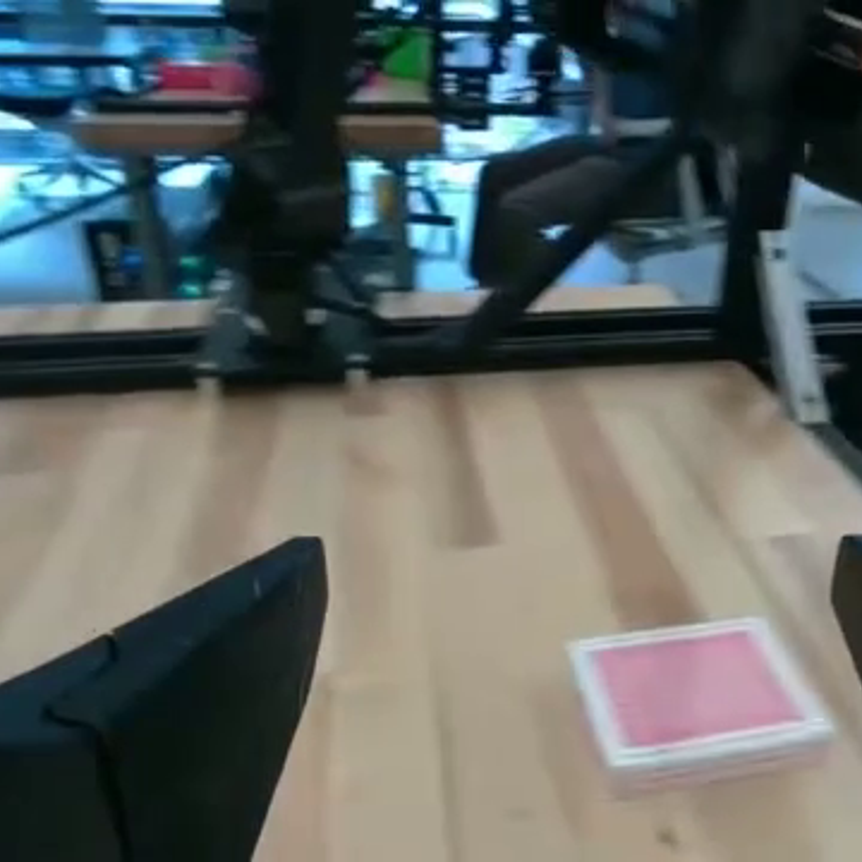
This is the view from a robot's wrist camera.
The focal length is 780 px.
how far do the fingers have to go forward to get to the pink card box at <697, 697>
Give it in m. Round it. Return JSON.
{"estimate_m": 0.16}
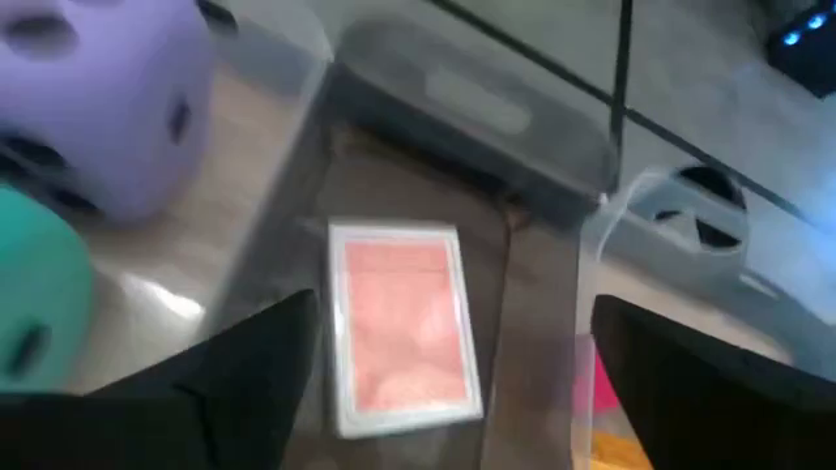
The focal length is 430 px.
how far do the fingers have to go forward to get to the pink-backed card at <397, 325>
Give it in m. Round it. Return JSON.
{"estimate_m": 0.07}
